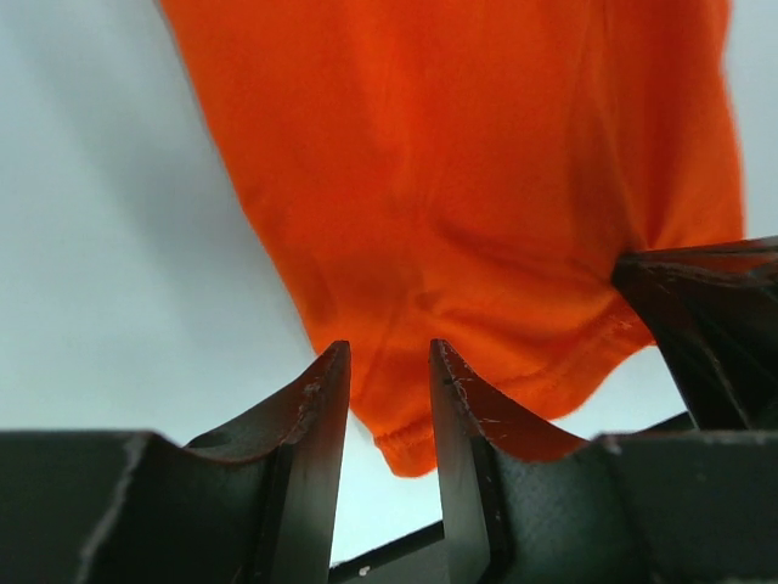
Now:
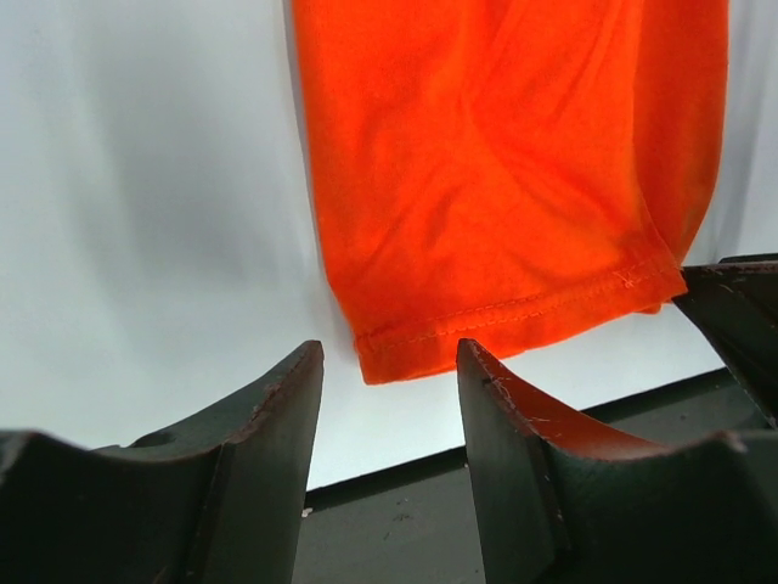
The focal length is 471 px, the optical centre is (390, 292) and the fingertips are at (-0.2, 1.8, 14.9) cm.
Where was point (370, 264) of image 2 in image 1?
[372, 373]
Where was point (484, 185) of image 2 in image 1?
[462, 286]
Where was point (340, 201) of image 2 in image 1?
[326, 312]
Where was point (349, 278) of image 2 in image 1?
[357, 390]
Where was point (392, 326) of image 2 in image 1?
[407, 428]
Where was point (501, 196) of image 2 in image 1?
[482, 291]
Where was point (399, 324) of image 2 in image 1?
[412, 426]
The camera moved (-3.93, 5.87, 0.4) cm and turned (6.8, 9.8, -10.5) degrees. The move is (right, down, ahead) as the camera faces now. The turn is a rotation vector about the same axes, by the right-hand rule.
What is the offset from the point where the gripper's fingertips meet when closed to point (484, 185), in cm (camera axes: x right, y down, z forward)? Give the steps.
Match in image 1: (462, 286)
Lens distortion: small
Corrected for the turn = (462, 286) rotated by (-6.8, -9.8, 10.5) degrees = (376, 348)
Parallax in y = 348 − 185 = 163 px
Pixels from centre = 348 − 292 = 56 px
Depth = (focal length × move down − pixels from centre × move ahead) ÷ parallax = (471 × 5.87 − 56 × 0.4) ÷ 163 = (2764.77 − 22.4) ÷ 163 = 2742.37 ÷ 163 = 16.8 cm
Right of the camera = (x − centre x) × depth ÷ focal length = (484 − 390) × 16.8 ÷ 471 = 3.4 cm
Down from the camera = (y − centre y) × depth ÷ focal length = (185 − 292) × 16.8 ÷ 471 = -3.8 cm
Offset = (right, down, depth) − fingertips = (3.4, -3.8, 16.8) − (-0.2, 1.8, 14.9) = (3.6, -5.6, 1.9) cm
Would closing now pinch that exact spot? no
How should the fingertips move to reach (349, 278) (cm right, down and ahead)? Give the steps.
Match in image 1: (357, 390)
Lens distortion: small
Corrected for the turn = (357, 390) rotated by (-6.8, -9.8, 10.5) degrees = (248, 438)
Parallax in y = 438 − 278 = 160 px
Pixels from centre = 438 − 292 = 146 px
Depth = (focal length × move down − pixels from centre × move ahead) ÷ parallax = (471 × 5.87 − 146 × 0.4) ÷ 160 = (2764.77 − 58.4) ÷ 160 = 2706.37 ÷ 160 = 16.9 cm
Right of the camera = (x − centre x) × depth ÷ focal length = (349 − 390) × 16.9 ÷ 471 = -1.5 cm
Down from the camera = (y − centre y) × depth ÷ focal length = (278 − 292) × 16.9 ÷ 471 = -0.5 cm
Offset = (right, down, depth) − fingertips = (-1.5, -0.5, 16.9) − (-0.2, 1.8, 14.9) = (-1.3, -2.3, 2.0) cm
Would closing now pinch that exact spot? no
